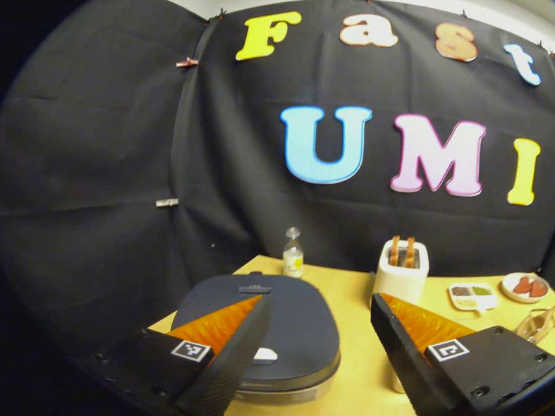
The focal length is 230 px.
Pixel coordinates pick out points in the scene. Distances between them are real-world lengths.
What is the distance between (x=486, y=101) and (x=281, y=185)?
2.757ft

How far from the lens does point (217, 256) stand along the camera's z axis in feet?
3.101

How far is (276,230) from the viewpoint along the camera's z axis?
83.2 centimetres

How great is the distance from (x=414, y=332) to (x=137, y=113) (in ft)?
3.320

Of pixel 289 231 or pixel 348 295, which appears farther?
pixel 289 231

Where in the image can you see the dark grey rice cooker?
(293,324)

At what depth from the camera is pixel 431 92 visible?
54.2 cm

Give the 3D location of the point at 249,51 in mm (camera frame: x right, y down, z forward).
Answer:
(-165, -772, 771)

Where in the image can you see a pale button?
[264, 355]

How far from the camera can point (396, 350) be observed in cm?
7.7

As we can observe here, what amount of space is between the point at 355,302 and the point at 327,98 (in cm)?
76.6

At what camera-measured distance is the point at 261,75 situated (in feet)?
2.551

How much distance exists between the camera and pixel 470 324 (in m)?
0.327

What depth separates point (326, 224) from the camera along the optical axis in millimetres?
766

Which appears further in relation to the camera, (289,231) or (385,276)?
(289,231)

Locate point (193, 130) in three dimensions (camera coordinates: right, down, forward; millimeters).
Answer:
(-391, -382, 911)

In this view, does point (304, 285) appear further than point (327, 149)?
No

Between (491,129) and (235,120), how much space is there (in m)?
0.976

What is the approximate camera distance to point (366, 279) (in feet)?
2.152
